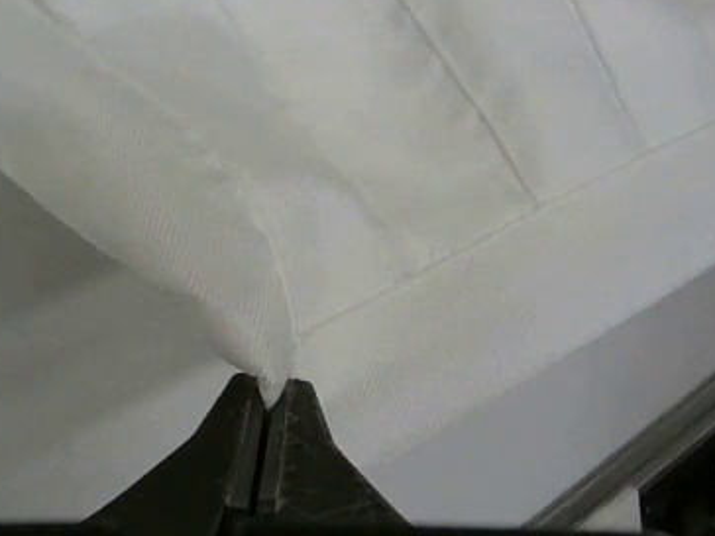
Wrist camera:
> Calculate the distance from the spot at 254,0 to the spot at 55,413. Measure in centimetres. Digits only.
17.0
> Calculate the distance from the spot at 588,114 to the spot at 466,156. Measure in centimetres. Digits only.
5.1
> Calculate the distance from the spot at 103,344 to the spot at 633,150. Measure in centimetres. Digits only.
20.6
